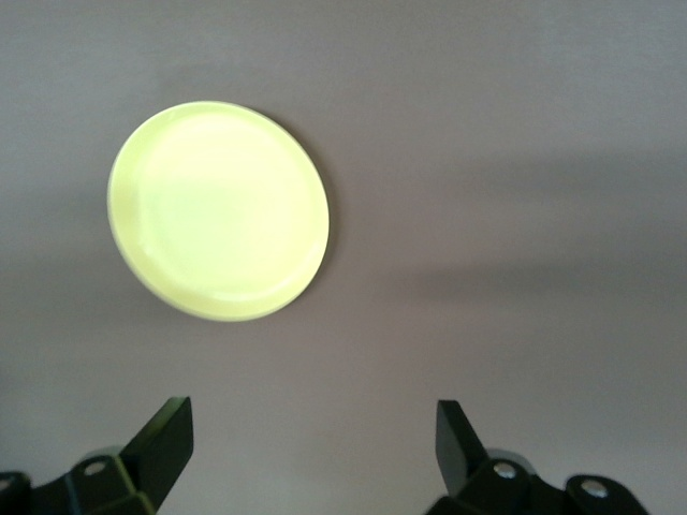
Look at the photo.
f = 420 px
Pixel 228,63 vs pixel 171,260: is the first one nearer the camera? yes
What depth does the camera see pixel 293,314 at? Along the camera's viewing axis, pixel 293,314 is 0.387 m out.
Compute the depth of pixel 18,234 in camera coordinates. Pixel 18,234 lies at roughly 0.380 m from the camera.
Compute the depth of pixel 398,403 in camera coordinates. The camera is separated from pixel 398,403 by 0.412 m.
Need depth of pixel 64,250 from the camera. The image puts pixel 64,250 at a depth of 0.382 m.
